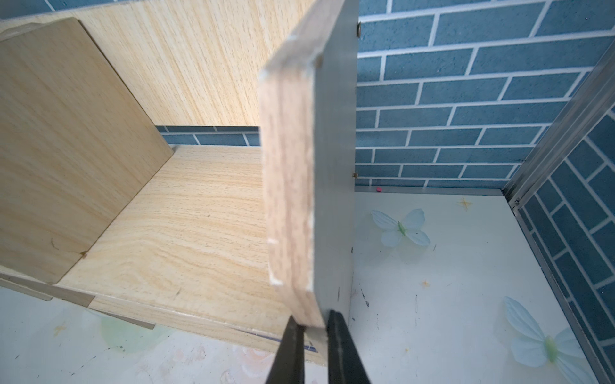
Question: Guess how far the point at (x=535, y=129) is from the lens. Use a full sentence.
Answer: The camera is separated from the point at (x=535, y=129) by 381 mm.

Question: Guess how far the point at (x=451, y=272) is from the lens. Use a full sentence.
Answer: The camera is separated from the point at (x=451, y=272) by 374 mm.

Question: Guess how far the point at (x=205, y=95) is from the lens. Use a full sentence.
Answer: The camera is separated from the point at (x=205, y=95) by 183 mm.

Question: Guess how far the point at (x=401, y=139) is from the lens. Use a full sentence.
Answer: The camera is separated from the point at (x=401, y=139) by 428 mm.

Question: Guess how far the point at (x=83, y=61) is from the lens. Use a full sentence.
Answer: The camera is separated from the point at (x=83, y=61) by 159 mm.

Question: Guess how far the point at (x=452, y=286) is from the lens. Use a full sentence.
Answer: The camera is separated from the point at (x=452, y=286) by 360 mm.

